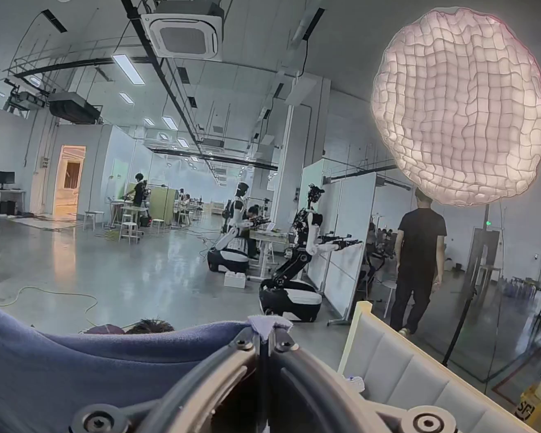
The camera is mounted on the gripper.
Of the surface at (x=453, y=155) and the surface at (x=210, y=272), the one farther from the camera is the surface at (x=210, y=272).
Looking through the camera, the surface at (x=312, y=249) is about two hundred forty-one centimetres away.
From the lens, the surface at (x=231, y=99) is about six hundred seventy-eight centimetres away.
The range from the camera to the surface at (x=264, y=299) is two hundred forty-five centimetres.
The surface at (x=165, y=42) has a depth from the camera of two hundred thirty-eight centimetres.
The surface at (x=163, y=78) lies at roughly three hundred ninety-eight centimetres from the camera.
